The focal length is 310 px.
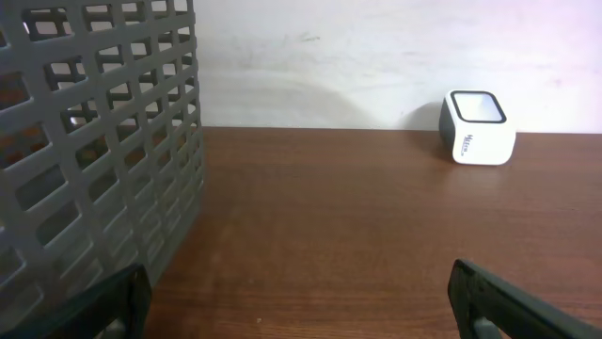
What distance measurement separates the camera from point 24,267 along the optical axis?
5.40 inches

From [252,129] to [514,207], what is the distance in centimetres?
46.4

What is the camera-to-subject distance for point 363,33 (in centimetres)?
53.7

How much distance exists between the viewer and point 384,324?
0.851ft

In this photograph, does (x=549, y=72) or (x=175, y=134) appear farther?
(x=549, y=72)

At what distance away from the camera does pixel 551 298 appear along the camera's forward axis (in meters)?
0.279

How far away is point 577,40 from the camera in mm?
515

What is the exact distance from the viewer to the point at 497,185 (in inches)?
17.21

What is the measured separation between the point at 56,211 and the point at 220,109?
49.9cm

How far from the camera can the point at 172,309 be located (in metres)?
0.274

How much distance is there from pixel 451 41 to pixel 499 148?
0.205m

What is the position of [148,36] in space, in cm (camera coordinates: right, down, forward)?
(-11.0, -9.5, 21.5)

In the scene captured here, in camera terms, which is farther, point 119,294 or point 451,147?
point 451,147

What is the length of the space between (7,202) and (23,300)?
0.160 ft

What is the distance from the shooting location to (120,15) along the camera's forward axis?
0.608ft

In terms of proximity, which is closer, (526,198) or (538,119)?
(526,198)

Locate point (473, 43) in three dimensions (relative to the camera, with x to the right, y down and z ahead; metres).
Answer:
(0.299, -0.221, 0.530)
